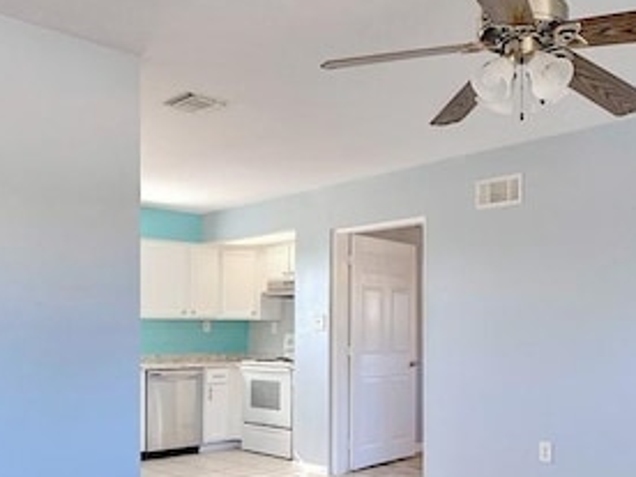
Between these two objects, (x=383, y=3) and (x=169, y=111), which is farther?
(x=169, y=111)

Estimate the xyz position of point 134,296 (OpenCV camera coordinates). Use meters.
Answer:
(-0.86, 0.29, 3.13)

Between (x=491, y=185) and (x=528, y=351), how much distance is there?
1200 mm

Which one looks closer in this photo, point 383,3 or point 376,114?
point 383,3

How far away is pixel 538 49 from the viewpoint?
2123 mm

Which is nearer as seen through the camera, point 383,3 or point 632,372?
point 383,3

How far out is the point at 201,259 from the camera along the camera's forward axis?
23.8 ft

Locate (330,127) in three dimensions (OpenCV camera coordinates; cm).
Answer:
(9, -66, 422)

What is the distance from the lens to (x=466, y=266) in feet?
15.5

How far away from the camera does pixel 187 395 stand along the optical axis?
6763 millimetres

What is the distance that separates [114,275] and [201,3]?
1.23m

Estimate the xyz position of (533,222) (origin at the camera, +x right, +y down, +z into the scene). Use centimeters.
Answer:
(145, -9, 436)

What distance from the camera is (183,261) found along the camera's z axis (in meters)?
7.11

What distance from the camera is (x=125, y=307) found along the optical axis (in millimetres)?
3086

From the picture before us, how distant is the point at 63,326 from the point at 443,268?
112 inches

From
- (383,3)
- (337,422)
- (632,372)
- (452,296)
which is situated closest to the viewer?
(383,3)

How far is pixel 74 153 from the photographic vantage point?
3.05m

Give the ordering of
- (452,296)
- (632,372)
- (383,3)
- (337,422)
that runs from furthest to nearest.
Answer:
(337,422)
(452,296)
(632,372)
(383,3)

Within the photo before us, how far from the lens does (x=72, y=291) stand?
294 centimetres

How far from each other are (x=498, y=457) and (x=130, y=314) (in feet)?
8.89

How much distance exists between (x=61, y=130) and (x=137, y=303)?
818 mm

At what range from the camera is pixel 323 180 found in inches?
224

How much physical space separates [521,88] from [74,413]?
2345 millimetres
